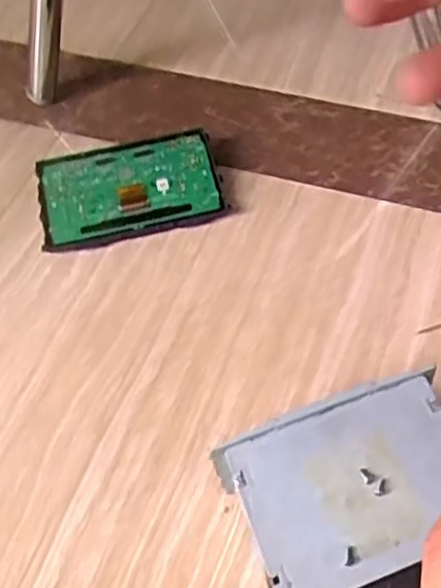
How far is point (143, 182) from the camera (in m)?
0.749
